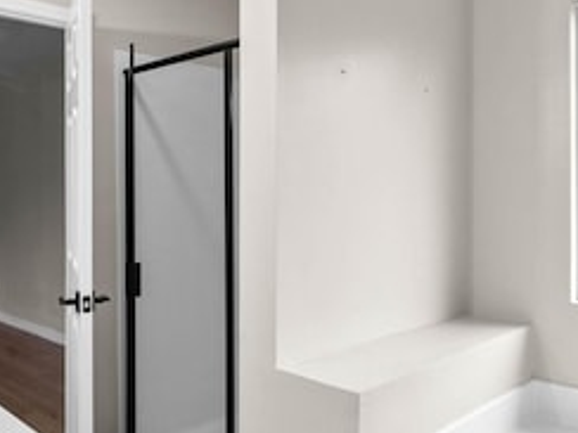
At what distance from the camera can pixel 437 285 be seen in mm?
2461

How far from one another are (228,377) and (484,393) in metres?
0.97

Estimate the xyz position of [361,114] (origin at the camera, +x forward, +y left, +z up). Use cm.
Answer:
(209, -25, 34)

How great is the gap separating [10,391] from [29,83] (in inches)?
110

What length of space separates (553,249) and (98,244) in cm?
195

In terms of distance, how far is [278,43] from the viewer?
1.81 meters

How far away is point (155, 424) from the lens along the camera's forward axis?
2851 millimetres

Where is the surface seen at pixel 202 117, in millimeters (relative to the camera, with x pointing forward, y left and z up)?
(2738, 360, 431)

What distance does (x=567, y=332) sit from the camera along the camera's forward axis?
7.73 feet

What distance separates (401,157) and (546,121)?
1.96ft

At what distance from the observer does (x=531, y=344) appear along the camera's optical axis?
2.44 meters

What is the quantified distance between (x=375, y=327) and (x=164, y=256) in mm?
1059

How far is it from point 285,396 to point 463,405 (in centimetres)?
62

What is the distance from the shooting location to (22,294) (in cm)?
583

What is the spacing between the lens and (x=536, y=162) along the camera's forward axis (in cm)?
241

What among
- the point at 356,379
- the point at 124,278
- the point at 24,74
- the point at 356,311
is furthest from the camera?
the point at 24,74

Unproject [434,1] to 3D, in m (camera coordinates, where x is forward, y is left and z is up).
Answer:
(2.39, -0.56, 0.83)

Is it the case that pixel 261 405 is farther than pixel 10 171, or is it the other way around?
pixel 10 171

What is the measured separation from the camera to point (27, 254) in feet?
18.9

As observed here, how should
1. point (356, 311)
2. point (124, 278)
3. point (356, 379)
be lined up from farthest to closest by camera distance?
point (124, 278) → point (356, 311) → point (356, 379)

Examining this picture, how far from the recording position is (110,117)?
2951mm

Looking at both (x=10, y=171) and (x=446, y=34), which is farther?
(x=10, y=171)

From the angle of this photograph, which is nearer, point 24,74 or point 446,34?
point 446,34
